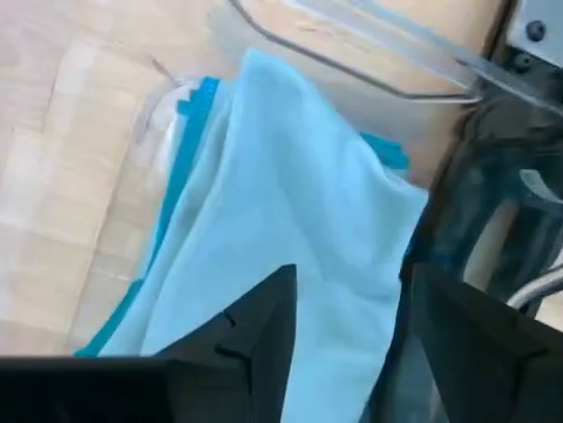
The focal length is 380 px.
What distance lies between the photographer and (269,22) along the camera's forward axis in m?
0.189

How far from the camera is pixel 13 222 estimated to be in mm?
193

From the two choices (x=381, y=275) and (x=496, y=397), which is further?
(x=381, y=275)

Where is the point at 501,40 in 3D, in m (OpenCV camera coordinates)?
(0.113, -0.088, 0.185)

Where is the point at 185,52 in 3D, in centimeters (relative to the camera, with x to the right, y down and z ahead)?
(-4.6, -7.7, 18.8)

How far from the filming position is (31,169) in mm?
191

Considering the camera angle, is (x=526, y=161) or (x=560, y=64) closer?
(x=526, y=161)

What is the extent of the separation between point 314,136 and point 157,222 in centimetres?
8.9

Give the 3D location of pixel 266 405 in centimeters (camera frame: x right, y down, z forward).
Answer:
(-0.3, 3.6, 7.1)

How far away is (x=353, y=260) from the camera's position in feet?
0.588

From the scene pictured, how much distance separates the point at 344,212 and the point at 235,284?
6.1 cm

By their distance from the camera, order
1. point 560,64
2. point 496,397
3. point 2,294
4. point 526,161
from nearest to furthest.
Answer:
point 496,397 < point 526,161 < point 560,64 < point 2,294

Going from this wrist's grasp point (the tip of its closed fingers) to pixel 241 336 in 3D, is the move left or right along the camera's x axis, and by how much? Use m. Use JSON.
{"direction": "left", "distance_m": 0.028}

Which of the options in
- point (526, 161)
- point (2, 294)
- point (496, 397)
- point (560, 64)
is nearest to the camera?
point (496, 397)

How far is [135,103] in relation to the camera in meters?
0.190

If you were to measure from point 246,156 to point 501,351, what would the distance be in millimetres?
132

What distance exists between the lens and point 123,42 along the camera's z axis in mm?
186

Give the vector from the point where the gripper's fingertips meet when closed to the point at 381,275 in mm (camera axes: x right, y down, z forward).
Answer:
(28, 12, 73)

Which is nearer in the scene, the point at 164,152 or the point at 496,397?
the point at 496,397

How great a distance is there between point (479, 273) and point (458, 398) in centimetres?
13.3

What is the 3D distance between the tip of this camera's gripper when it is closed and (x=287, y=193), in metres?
0.074

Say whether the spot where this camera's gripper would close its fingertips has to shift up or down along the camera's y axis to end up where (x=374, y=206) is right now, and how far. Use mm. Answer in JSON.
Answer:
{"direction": "up", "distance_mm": 22}

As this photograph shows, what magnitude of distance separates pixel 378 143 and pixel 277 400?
0.475 ft

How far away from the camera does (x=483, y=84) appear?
196mm

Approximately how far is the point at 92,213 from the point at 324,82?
13.2 cm

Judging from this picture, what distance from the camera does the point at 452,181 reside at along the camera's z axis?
0.190 metres

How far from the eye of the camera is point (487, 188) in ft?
0.589
